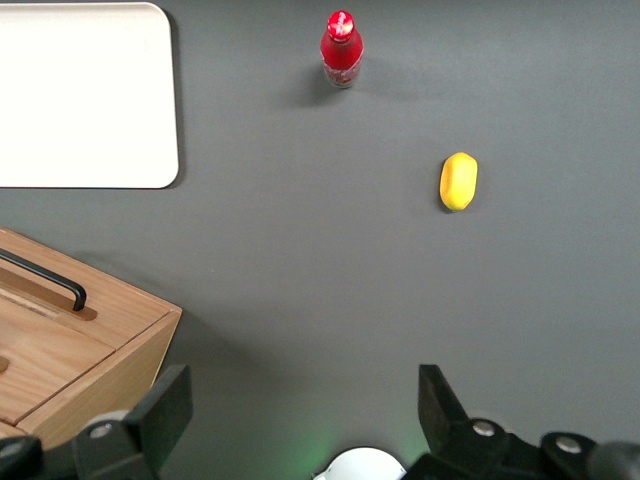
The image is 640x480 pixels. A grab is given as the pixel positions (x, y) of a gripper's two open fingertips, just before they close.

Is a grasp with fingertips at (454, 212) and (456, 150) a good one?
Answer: Yes

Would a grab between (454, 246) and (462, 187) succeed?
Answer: No

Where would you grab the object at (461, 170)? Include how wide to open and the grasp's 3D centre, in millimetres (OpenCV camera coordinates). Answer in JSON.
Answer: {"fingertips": [[432, 181], [478, 182]], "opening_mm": 67, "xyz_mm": [194, -87, 569]}

